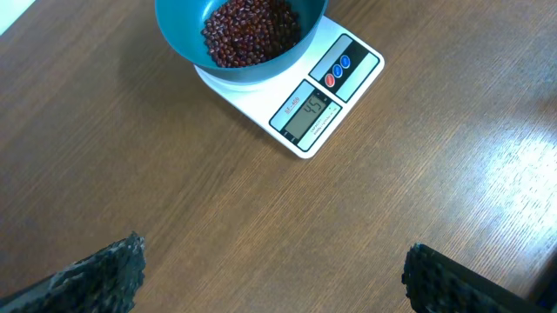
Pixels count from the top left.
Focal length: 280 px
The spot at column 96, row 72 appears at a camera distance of 15 inches.
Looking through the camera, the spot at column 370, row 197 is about 12 inches away.
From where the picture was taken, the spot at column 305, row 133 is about 12 inches away.
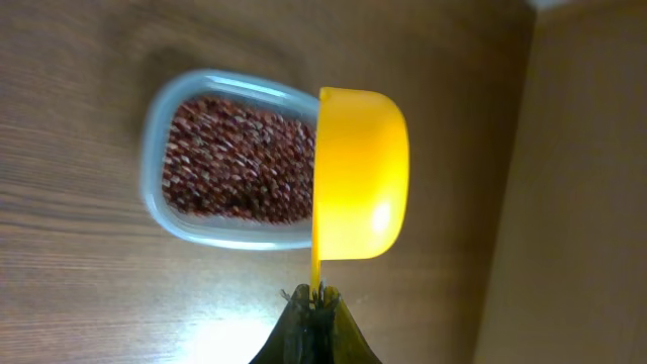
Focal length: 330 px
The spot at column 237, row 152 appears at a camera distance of 10 inches.
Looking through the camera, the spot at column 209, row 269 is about 12 inches away.
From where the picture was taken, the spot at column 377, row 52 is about 15 inches away.
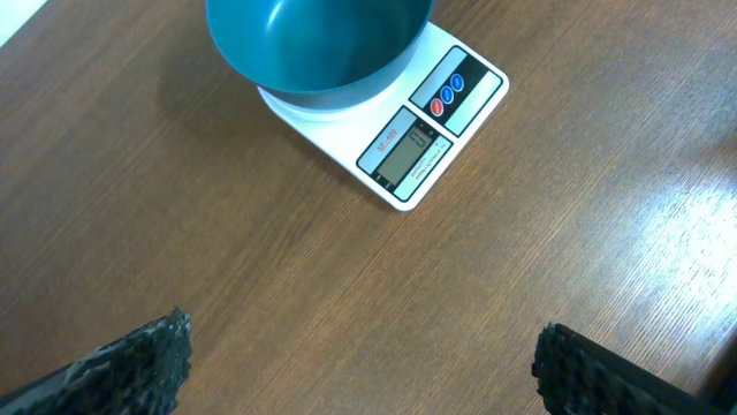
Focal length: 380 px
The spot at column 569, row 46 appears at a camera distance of 13 inches.
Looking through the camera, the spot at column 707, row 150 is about 12 inches away.
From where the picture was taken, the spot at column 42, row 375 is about 13 inches away.
